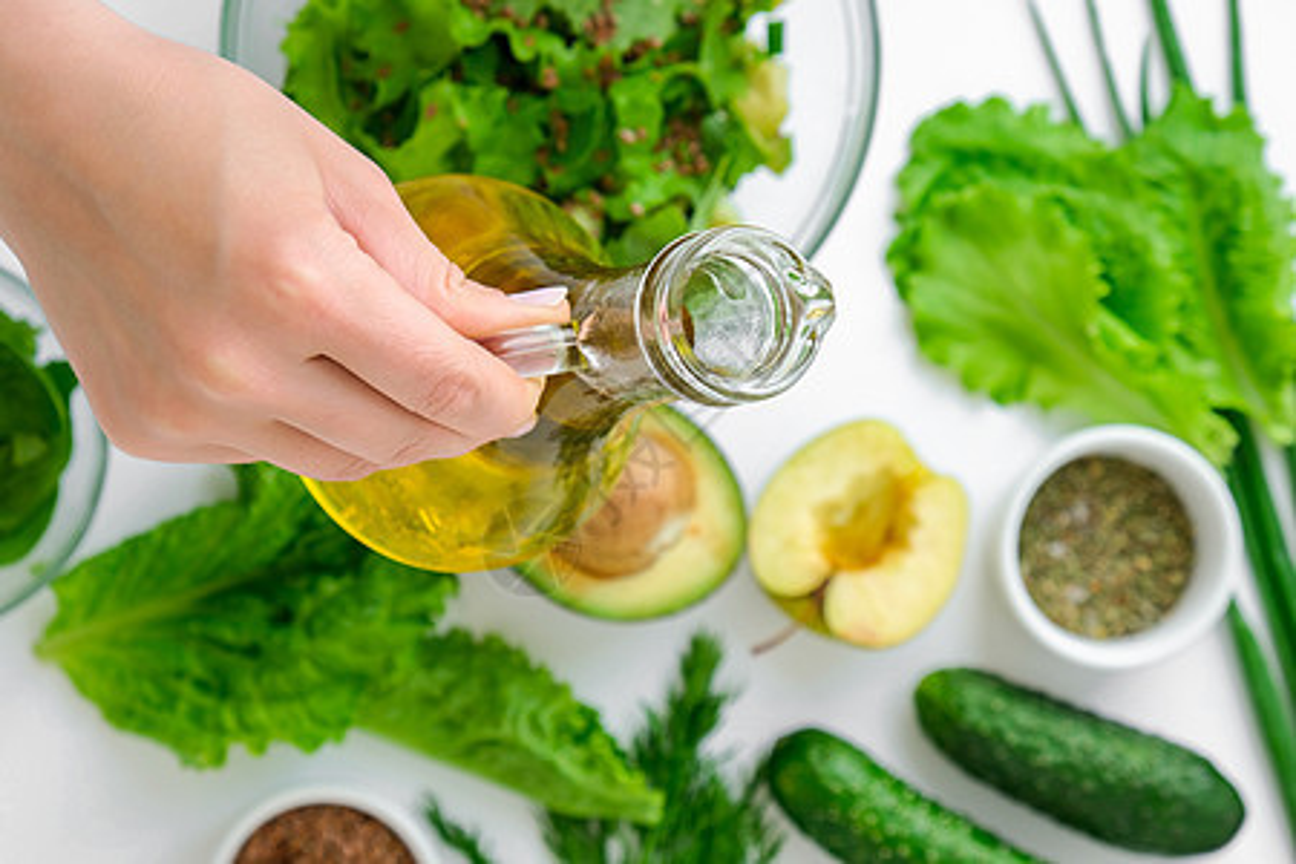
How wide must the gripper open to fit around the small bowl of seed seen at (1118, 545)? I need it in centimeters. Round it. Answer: about 8 cm
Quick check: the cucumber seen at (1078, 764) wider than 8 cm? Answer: no
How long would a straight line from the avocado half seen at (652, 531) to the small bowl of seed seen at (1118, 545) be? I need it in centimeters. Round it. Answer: about 17 cm
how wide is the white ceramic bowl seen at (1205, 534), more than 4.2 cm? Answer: yes
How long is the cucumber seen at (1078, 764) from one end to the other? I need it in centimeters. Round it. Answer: about 11 cm
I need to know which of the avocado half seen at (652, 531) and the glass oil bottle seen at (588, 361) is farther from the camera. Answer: the avocado half
